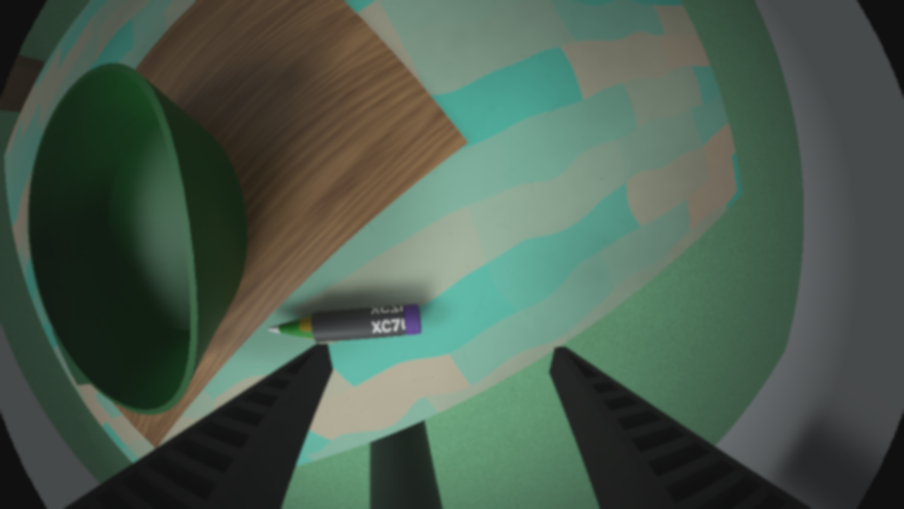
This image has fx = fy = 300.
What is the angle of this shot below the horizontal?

74 degrees

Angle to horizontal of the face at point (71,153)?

78 degrees

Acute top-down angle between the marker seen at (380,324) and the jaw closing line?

4 degrees

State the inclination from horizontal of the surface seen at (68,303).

78 degrees

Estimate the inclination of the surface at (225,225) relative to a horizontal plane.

78 degrees

